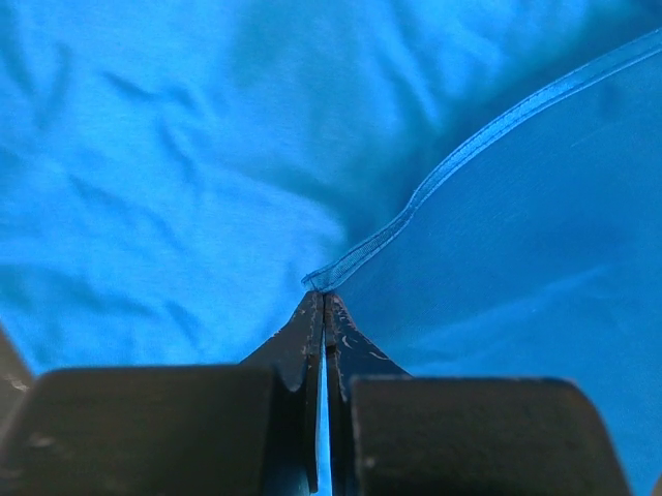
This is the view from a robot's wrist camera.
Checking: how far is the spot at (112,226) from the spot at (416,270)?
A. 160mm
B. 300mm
A
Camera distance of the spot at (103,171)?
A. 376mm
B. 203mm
B
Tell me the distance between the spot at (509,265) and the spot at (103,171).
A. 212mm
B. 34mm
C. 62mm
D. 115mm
A
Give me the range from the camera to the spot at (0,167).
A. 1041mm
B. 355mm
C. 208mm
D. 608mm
C
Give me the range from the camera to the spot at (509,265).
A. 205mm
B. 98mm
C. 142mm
A
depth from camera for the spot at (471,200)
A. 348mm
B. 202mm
B
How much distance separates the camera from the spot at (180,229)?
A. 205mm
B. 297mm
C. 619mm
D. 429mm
A
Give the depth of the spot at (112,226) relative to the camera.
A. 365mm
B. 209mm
B
